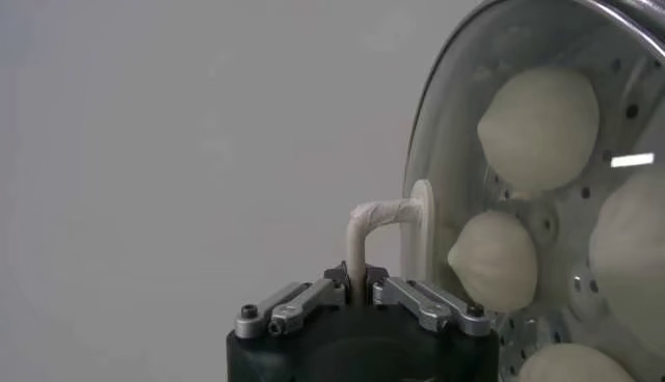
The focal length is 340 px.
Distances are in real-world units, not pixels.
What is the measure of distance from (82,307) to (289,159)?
0.35 meters

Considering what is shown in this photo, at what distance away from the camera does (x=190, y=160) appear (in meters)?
0.48

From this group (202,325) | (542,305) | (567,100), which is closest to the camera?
(567,100)

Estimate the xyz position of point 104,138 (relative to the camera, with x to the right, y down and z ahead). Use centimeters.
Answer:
(-32.9, -7.7, 48.5)

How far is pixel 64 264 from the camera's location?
475 millimetres

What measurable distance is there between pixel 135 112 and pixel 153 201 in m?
0.13

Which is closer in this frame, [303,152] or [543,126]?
[543,126]

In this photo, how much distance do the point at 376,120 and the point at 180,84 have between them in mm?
288

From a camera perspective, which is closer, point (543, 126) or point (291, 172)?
point (543, 126)

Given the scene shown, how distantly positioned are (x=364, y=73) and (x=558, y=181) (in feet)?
1.15

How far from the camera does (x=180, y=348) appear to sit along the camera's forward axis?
18.45 inches

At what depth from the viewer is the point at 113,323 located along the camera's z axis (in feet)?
1.53

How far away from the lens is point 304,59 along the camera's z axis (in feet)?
1.62

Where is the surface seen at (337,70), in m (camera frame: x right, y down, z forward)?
(0.004, -0.177, 0.496)

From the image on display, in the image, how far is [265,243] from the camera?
19.04 inches

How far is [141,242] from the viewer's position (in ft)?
1.56

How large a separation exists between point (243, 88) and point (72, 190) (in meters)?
0.28

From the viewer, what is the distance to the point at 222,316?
475mm

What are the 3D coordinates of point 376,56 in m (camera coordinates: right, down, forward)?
(0.062, -0.198, 0.498)

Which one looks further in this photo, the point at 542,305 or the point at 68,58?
the point at 68,58

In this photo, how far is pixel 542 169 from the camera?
0.20 meters

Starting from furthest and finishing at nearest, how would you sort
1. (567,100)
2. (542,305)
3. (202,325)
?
1. (202,325)
2. (542,305)
3. (567,100)

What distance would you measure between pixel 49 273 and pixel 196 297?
211 millimetres
